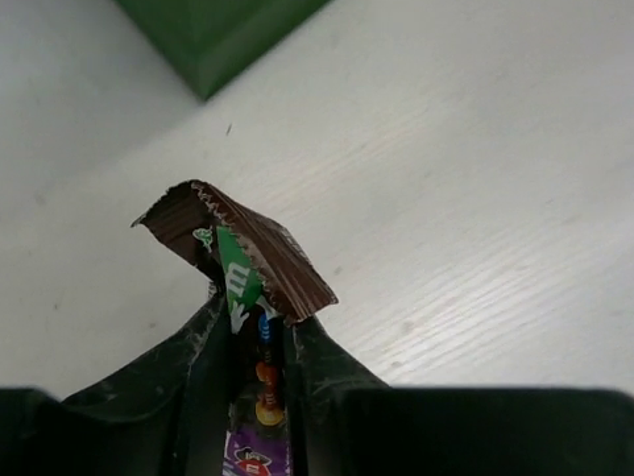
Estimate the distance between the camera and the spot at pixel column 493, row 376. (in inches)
About 10.3 in
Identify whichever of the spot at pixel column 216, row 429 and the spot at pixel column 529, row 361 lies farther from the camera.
The spot at pixel column 529, row 361
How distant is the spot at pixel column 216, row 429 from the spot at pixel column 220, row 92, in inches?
About 7.4 in
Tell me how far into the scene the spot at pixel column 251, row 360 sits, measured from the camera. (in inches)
About 4.9 in
